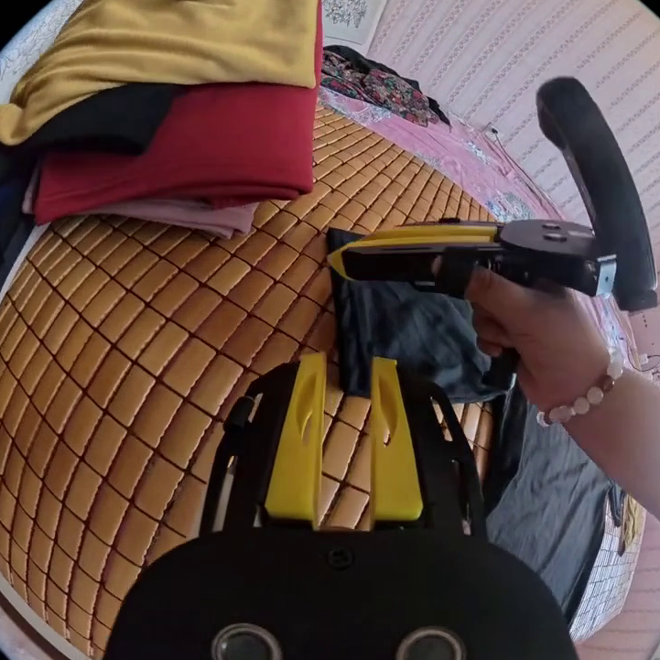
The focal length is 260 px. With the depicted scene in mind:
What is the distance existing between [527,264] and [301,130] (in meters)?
0.21

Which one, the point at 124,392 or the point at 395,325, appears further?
the point at 395,325

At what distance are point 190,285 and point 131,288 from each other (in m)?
0.05

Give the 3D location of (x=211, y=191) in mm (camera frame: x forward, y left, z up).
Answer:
(171, 90, 106)

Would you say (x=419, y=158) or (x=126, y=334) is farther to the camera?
(x=419, y=158)

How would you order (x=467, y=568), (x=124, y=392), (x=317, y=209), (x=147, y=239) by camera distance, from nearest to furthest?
1. (x=467, y=568)
2. (x=124, y=392)
3. (x=147, y=239)
4. (x=317, y=209)

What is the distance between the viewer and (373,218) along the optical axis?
12.24 inches

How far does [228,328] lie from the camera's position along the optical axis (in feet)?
0.64

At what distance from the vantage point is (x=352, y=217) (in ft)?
0.98

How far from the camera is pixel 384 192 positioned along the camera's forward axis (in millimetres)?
353

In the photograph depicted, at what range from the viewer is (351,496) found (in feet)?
0.54

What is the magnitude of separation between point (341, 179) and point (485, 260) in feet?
0.93

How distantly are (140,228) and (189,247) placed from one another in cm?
6.4

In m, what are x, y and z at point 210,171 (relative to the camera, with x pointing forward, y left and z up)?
(0.161, 0.089, 0.118)

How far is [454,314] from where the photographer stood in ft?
0.85

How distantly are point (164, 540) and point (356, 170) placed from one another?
48.0cm

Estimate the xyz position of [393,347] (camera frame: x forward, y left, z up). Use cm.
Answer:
(23.0, -5.7, -1.5)

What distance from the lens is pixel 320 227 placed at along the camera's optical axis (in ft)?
0.90

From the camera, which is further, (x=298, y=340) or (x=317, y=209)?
(x=317, y=209)

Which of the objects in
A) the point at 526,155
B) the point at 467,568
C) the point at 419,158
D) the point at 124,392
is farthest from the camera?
the point at 526,155

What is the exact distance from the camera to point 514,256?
109mm

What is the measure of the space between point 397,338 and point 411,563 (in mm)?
206

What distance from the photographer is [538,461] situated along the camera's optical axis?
0.780 ft
